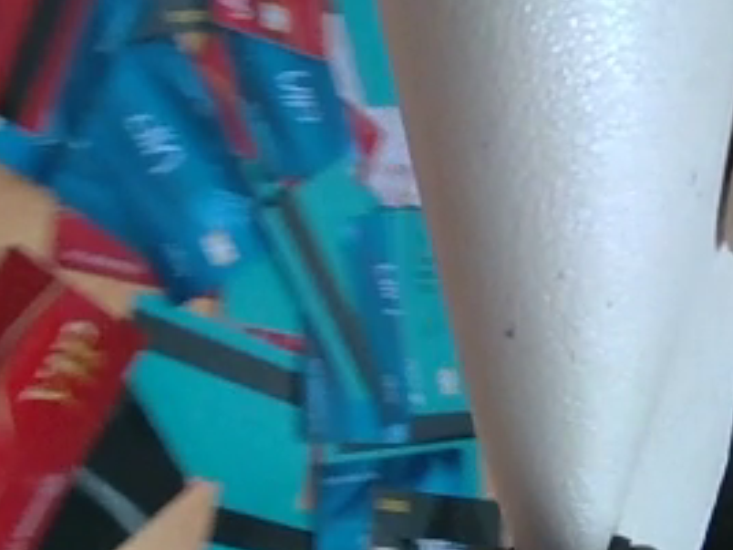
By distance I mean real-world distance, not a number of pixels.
distance the point at (168, 187) to the point at (376, 280): 3.9 in
measured depth of the point at (376, 280): 17.4 in
viewer distance to the point at (250, 425): 15.6 in
estimated 3D distance, the point at (250, 425) to the point at (58, 548): 3.1 in
far object the point at (168, 187) vs the point at (403, 389): The point at (403, 389)
measured depth of the point at (69, 198): 14.2 in
